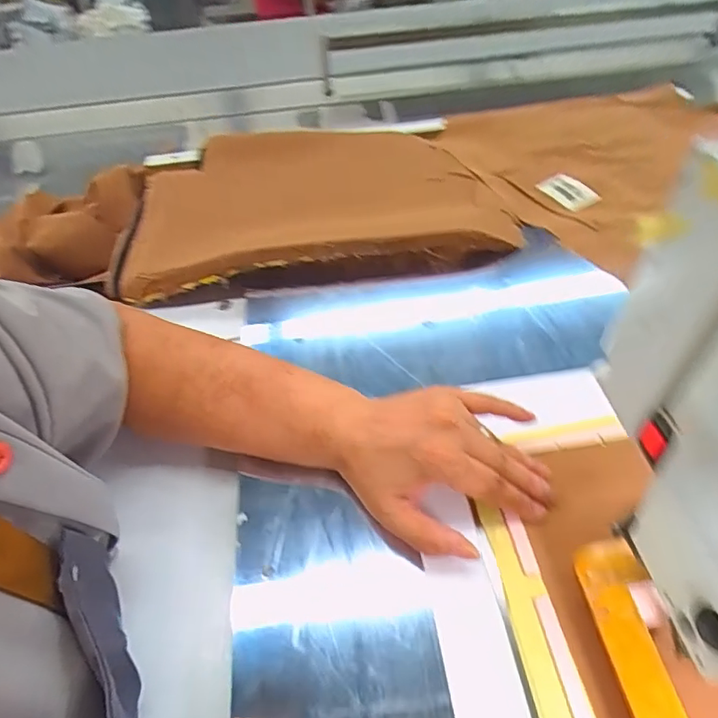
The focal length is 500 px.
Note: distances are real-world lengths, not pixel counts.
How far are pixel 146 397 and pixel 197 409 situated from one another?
40 millimetres

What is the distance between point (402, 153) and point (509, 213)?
0.193 m

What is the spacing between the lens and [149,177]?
0.672 m

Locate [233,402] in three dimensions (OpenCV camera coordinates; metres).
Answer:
(-0.092, 0.032, 0.367)

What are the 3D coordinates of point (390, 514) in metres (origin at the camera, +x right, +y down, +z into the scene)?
(0.020, 0.099, 0.322)

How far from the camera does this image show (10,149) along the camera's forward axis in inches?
32.99

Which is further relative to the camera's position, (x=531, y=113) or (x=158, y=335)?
(x=531, y=113)

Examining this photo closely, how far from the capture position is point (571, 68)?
0.971m

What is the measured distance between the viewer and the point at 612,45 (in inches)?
37.76

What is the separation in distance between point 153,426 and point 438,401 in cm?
21.5

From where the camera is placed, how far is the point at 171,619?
32.5 cm

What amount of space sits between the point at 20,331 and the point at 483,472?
28.4 centimetres

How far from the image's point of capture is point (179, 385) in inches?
14.54

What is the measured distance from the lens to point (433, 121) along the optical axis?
0.727m

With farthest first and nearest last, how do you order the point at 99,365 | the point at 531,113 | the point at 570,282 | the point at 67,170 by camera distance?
1. the point at 67,170
2. the point at 531,113
3. the point at 570,282
4. the point at 99,365

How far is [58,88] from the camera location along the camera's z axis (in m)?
1.187

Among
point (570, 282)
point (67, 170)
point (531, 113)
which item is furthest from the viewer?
point (67, 170)

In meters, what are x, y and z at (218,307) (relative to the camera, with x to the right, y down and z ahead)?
(-0.148, -0.054, 0.529)

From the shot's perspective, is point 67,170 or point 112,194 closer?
point 112,194

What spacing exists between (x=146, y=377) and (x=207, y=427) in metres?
0.059

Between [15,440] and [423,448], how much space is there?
21.8cm

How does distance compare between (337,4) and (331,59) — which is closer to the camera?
(331,59)

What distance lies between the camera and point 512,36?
89.7cm
